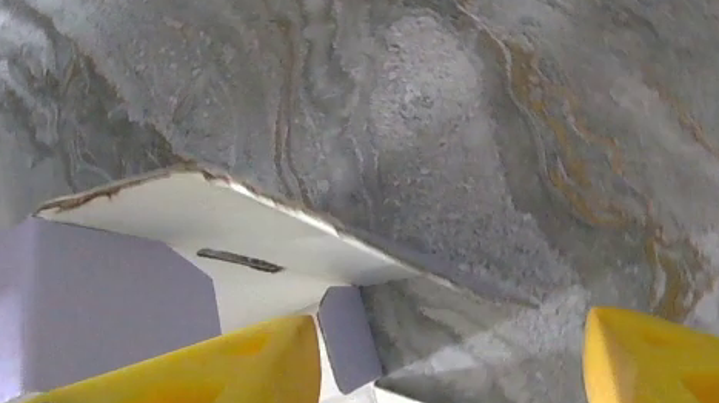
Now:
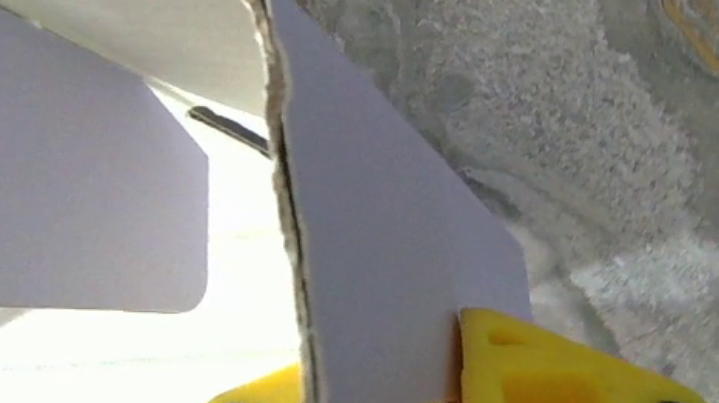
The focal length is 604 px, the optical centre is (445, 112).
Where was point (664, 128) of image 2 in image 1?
[560, 267]
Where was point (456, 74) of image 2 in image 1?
[411, 237]
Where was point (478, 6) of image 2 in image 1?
[423, 187]
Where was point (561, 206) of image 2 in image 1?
[492, 334]
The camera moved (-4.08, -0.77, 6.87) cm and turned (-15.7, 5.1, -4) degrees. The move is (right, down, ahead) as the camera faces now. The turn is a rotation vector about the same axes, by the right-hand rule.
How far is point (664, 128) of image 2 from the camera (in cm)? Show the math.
Same point in image 1: (560, 267)
Lens distortion: small
Corrected for the turn = (560, 267) rotated by (15.7, -5.1, 4) degrees = (497, 103)
Shift in x = 497 - 664 = -167 px
Pixels from centre = 497 - 445 = 52 px
Depth = (focal length * move right - pixels from centre * move ahead) / shift = (604 * (-4.08) - 52 * 6.87) / (-167) = (-2464.32 - 357.24) / (-167) = -2821.56 / (-167) = 16.9 cm
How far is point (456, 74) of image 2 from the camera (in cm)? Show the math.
Same point in image 1: (411, 237)
Lens distortion: small
Corrected for the turn = (411, 237) rotated by (15.7, -5.1, 4) degrees = (355, 66)
Shift in x = 355 - 456 = -101 px
Pixels from centre = 355 - 445 = -90 px
Depth = (focal length * move right - pixels from centre * move ahead) / shift = (604 * (-4.08) - (-90) * 6.87) / (-101) = (-2464.32 - (-618.3)) / (-101) = -1846.02 / (-101) = 18.3 cm
